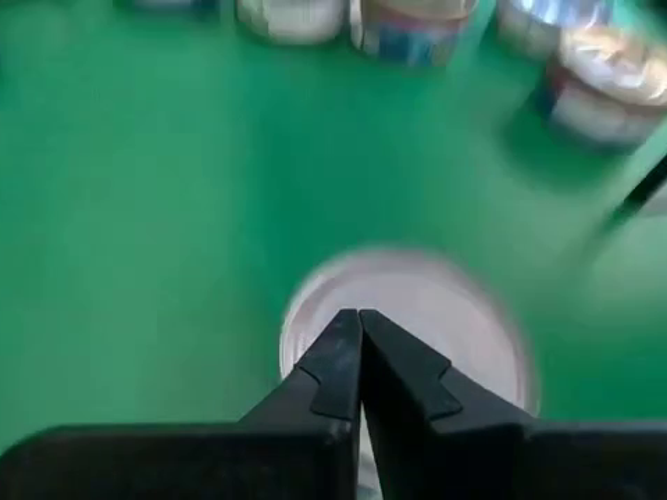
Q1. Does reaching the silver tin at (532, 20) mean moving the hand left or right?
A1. right

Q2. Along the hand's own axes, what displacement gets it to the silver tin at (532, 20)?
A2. 14.7 cm right, 10.1 cm up, 27.9 cm forward

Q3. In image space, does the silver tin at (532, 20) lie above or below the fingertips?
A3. above

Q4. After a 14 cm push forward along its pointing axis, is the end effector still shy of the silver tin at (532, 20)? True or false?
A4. true

